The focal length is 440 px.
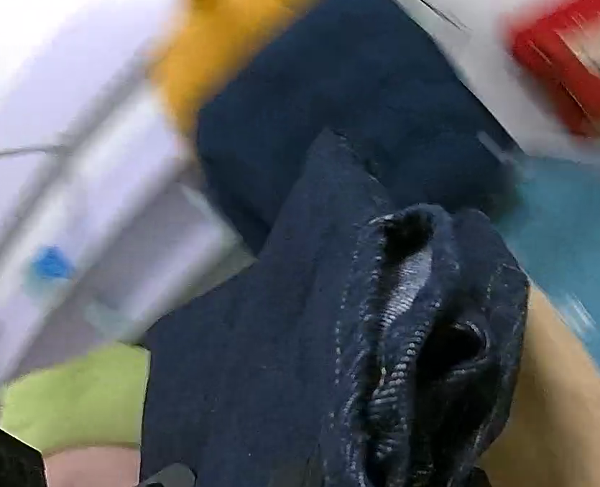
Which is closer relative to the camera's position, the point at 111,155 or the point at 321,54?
the point at 321,54

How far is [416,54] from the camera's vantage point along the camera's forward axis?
0.816m

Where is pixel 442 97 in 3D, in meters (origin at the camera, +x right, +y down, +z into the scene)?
(0.278, -0.308, 0.836)

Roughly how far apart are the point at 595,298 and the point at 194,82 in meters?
0.828

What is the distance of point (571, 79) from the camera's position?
40.75 inches

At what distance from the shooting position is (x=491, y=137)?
0.854 m

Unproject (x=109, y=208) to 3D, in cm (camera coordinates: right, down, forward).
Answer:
(-55.5, -11.7, 120.0)

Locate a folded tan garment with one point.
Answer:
(591, 446)

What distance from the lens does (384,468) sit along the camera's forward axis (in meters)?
0.082

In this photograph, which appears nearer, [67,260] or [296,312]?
[296,312]

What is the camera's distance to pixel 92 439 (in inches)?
32.84

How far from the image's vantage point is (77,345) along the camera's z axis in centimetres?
125.3

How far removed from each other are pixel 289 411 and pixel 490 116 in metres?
0.875

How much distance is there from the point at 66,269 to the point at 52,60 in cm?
61.9

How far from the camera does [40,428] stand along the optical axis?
85.1 cm

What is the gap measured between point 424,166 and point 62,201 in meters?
1.014

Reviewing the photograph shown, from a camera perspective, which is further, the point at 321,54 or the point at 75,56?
the point at 75,56

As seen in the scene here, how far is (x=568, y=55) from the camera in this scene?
1.012 m
